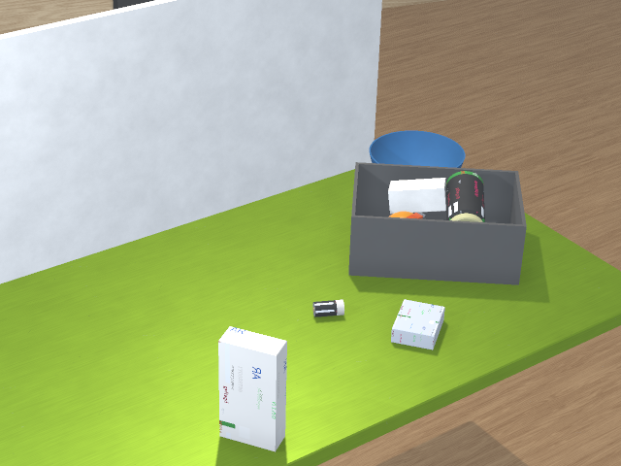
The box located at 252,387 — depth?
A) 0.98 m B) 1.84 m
B)
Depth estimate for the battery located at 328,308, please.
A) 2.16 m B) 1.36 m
A)
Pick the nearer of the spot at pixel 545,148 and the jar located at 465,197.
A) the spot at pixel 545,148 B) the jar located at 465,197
B)
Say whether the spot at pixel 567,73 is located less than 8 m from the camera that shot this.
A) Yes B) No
A)
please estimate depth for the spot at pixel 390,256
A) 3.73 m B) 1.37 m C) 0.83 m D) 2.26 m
D)
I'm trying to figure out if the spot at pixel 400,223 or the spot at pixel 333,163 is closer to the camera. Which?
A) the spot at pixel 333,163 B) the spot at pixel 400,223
B)
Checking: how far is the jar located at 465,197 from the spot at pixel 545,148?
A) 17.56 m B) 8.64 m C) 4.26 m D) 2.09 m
D)
